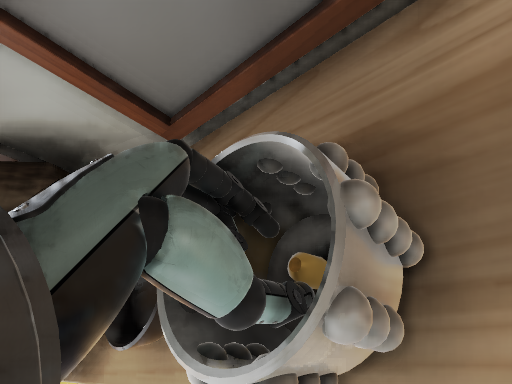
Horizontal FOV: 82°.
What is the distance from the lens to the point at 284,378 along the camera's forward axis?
9.5 cm

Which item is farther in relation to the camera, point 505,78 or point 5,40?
point 5,40

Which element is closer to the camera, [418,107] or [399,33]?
[418,107]

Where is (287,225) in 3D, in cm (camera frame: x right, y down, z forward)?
(2.1, 2.2, 19.6)

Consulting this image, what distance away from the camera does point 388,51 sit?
205mm

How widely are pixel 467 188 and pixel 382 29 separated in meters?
0.139

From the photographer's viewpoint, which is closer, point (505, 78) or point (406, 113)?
point (505, 78)

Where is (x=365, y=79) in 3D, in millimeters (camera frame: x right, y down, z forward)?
(77, -79, 209)

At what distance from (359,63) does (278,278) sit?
165mm

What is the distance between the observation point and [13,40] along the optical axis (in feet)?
0.752

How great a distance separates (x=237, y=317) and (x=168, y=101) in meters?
0.259

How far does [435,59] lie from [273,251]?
0.509 feet

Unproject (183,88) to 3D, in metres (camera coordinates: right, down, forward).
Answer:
(-0.070, -0.099, 0.284)

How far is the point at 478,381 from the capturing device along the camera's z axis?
0.114 meters

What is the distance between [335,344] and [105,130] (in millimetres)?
343

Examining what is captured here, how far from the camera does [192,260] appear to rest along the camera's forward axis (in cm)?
7.7

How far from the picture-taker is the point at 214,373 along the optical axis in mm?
103

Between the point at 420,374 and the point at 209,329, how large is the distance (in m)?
0.095

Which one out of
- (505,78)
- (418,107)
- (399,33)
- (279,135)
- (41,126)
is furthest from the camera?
(41,126)

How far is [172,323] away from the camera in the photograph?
5.19 inches

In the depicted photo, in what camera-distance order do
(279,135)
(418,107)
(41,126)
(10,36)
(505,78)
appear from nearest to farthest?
(279,135) < (505,78) < (418,107) < (10,36) < (41,126)

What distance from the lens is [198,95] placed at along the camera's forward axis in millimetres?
292

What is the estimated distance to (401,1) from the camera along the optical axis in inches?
8.75
